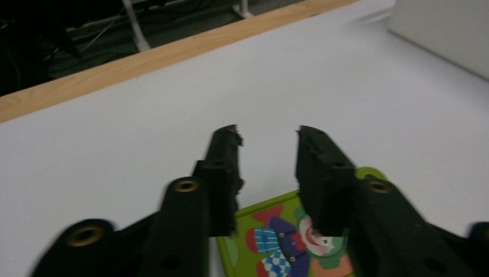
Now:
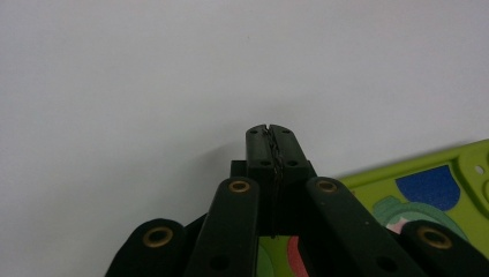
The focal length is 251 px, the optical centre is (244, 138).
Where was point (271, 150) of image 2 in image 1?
on the gripper
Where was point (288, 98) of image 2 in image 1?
[248, 156]
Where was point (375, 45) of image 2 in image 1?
[302, 118]
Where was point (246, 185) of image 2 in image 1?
on the gripper
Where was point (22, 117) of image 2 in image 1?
[93, 181]
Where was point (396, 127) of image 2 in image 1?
hidden
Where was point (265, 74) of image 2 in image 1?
hidden
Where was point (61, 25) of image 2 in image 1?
[111, 125]
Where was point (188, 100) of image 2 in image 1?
[189, 163]
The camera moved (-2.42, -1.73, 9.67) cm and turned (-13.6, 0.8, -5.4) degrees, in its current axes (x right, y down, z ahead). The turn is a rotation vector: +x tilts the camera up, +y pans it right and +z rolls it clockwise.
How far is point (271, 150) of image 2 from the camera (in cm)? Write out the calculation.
In image 1: it moves with the camera, so can't triangulate
Estimated depth ≈ 8.9 cm
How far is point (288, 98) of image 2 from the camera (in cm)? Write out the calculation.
In image 1: (248, 156)
Lens distortion: small
With the camera's turn undone = (248, 156) rotated by (13.6, -0.8, 5.4) degrees = (246, 96)
Shift in x = 246 − 288 = -42 px
Pixels from centre = 246 − 244 = 2 px
Depth = (focal length × move right − pixels from centre × move ahead) / shift = (251 × (-2.42) − 2 × 9.67) / (-42) = (-607.42 − 19.34) / (-42) = -626.76 / (-42) = 14.9 cm
